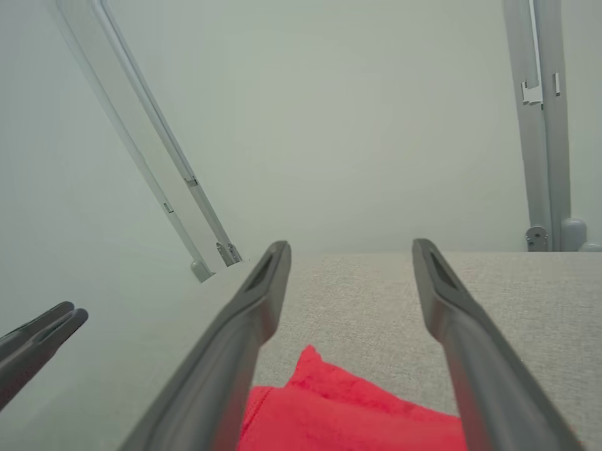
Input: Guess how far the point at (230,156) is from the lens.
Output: Looks like 95.5 centimetres.
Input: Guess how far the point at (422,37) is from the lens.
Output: Maybe 51.0 centimetres.
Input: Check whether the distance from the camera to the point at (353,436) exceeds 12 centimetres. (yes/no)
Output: Yes.
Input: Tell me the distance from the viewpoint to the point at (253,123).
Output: Close to 83.8 centimetres.
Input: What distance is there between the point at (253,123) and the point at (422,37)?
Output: I get 47.1 centimetres.
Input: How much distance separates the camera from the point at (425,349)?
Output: About 24.3 centimetres from the camera.
